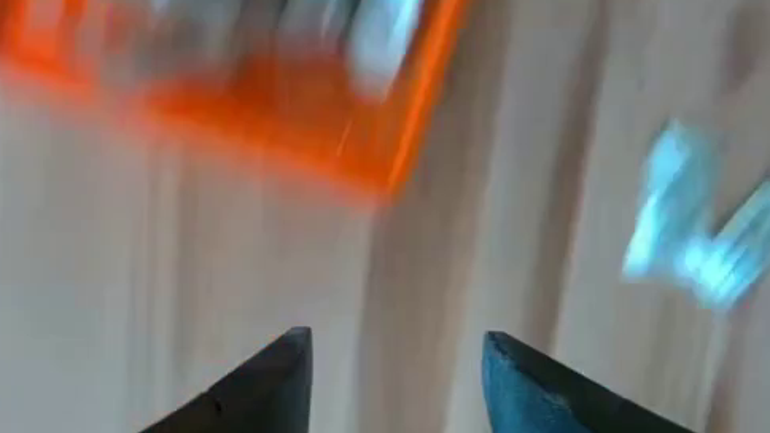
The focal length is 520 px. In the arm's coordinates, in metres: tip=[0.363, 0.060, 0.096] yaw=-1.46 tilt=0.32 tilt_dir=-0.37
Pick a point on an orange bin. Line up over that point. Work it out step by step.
Orange bin: pixel (285, 115)
Where the gripper would land: (348, 302)
Gap right in the image ≈ -0.024 m
Gap up in the image ≈ 0.069 m
Image right, in the arm's axes = (cos(yaw), sin(yaw)) = (cos(-1.46), sin(-1.46)) = (0.111, -0.994)
Image up, in the arm's axes = (-sin(yaw), cos(yaw)) = (0.994, 0.111)
Move = gap right * image right + gap up * image up = -0.024 * (0.111, -0.994) + 0.069 * (0.994, 0.111) = (0.066, 0.032) m
Target = tip + move = (0.363, 0.060) + (0.066, 0.032) = (0.429, 0.092) m
Length of the move = sqrt(0.066^2 + 0.032^2) = 0.073 m
Lined up to begin with (within 0.02 m)? 0.073 >= 0.02, so no
